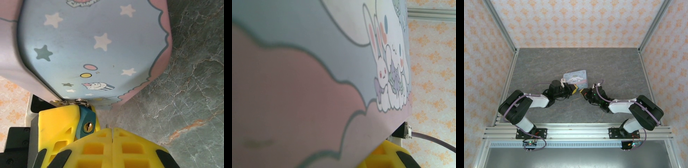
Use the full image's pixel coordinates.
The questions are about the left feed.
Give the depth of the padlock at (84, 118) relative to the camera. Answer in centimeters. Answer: It's roughly 10.3 centimeters from the lens.
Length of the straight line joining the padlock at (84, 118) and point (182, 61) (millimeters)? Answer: ~102 millimeters
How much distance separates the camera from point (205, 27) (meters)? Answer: The camera is 0.106 meters from point (205, 27).
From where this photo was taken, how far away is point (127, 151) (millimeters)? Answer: That's 71 millimeters.
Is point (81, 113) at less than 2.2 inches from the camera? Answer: Nope.
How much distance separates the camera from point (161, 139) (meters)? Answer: Roughly 0.168 meters from the viewpoint.
